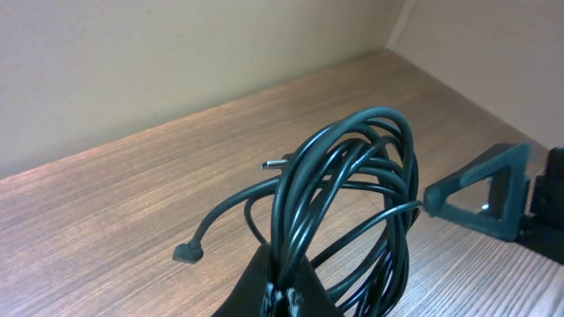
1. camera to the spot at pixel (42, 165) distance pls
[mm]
Maybe 472 millimeters.
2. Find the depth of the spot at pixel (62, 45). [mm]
383 millimeters.
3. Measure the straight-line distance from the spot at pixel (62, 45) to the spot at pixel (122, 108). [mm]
Just about 134 millimeters.
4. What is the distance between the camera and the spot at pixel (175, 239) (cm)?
The camera is 41.2 centimeters from the spot at pixel (175, 239).
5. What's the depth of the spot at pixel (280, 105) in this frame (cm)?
I'd say 63.7 centimeters.
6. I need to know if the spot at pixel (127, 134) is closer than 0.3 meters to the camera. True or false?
false
